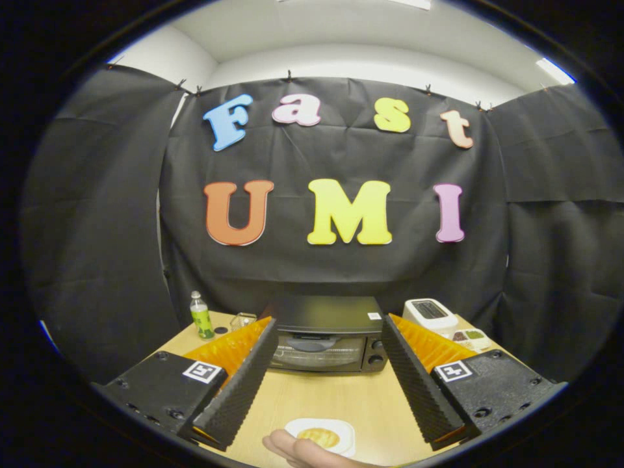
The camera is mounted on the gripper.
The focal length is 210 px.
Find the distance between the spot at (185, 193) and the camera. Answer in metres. ~0.875 m
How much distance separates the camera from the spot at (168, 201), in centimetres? ~86.0 cm
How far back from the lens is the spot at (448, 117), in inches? ~33.6 in
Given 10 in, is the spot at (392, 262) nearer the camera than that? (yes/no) no
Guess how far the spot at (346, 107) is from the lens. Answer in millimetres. ~904 mm
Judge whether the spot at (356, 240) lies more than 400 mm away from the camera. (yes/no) yes
